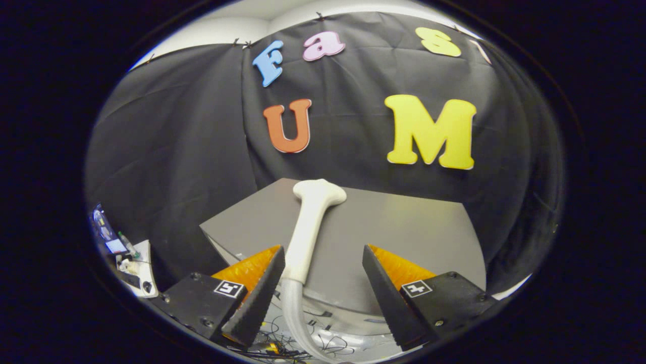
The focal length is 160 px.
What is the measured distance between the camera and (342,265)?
0.673 ft

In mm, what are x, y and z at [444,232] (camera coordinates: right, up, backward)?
(228, -108, -244)

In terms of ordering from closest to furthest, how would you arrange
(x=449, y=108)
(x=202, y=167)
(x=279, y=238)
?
1. (x=279, y=238)
2. (x=449, y=108)
3. (x=202, y=167)

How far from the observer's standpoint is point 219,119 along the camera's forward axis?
738 mm

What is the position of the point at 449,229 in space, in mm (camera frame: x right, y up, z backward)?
(248, -106, -248)

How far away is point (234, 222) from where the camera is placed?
12.01 inches

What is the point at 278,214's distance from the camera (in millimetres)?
341

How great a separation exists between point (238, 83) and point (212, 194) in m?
0.866

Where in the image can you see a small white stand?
(139, 267)

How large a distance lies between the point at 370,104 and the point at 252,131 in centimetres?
72.4

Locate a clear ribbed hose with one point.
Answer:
[295, 313]

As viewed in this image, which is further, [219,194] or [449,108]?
[219,194]

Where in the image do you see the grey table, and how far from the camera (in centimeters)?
[403,228], 27.7 centimeters

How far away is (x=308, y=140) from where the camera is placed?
0.802 meters

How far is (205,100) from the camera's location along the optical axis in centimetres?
58.9

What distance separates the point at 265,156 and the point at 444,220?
0.950 m

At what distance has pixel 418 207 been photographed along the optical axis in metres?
0.340

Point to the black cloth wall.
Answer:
[177,141]

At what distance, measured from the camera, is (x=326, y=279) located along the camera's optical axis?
182 mm

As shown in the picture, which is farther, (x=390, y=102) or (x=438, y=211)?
(x=390, y=102)

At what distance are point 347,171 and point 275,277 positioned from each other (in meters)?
0.691
